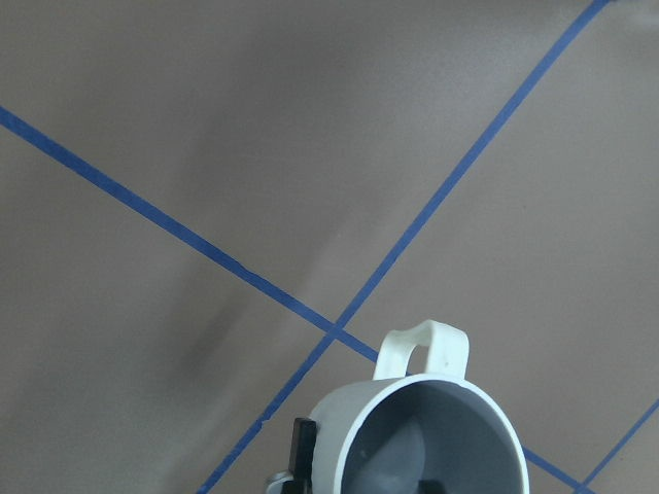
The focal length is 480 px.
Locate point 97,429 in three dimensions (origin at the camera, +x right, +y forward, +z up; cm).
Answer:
(-18.5, 37.9, -14.3)

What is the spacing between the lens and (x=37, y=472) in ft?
1.237

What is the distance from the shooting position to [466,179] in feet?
1.305

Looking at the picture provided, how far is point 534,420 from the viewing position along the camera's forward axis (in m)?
0.503

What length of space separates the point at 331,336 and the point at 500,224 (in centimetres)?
17.7

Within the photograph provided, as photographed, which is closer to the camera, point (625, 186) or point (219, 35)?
point (219, 35)

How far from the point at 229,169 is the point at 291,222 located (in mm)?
62

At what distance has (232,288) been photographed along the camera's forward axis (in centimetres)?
37.4

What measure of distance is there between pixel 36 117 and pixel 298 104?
0.560ft

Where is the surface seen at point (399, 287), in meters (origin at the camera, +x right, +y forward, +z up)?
(0.059, 0.412, -0.033)

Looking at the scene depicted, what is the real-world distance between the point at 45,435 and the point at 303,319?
0.218m

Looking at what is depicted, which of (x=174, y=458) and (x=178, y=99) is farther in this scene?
(x=174, y=458)

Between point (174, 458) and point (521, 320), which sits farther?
point (521, 320)

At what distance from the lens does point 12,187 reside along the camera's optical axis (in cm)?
31.4

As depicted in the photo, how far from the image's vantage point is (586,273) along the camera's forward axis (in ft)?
1.513

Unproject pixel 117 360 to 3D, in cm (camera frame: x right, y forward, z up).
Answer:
(-16.3, 36.7, -8.5)

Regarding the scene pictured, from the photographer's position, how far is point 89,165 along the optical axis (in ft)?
1.055

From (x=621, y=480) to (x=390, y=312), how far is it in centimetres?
40.4

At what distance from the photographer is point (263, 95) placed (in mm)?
337

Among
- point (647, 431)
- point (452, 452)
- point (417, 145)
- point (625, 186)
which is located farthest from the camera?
point (647, 431)

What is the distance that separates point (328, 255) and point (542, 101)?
8.53 inches

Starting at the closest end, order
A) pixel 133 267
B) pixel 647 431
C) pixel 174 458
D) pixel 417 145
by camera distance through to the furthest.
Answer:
1. pixel 133 267
2. pixel 417 145
3. pixel 174 458
4. pixel 647 431

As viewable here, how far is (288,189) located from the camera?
36.2 centimetres
